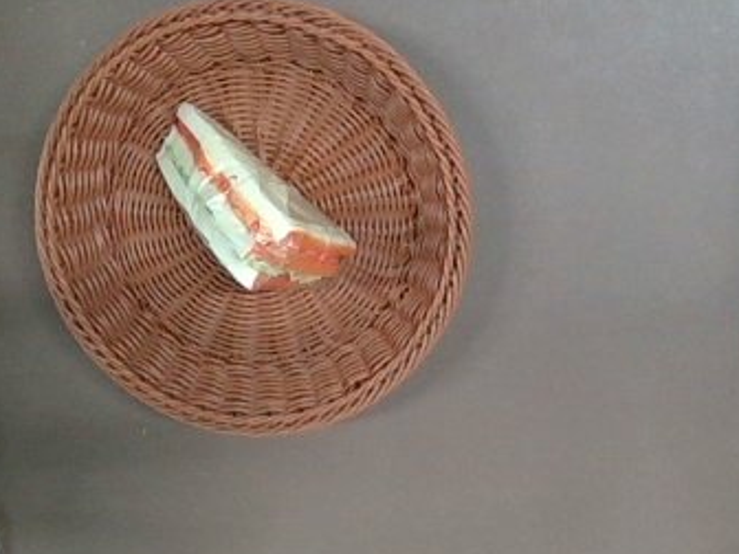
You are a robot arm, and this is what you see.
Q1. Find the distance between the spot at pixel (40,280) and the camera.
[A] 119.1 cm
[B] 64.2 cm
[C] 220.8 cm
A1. B

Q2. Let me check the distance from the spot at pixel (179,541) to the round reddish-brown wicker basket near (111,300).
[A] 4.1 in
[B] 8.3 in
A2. B

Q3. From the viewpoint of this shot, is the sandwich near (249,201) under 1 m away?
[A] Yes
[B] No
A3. A

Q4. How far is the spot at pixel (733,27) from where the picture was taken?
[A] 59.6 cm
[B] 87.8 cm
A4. A

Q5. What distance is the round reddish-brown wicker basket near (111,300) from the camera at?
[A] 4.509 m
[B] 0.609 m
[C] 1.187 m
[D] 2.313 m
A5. B

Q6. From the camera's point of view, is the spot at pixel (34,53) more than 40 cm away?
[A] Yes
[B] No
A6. A

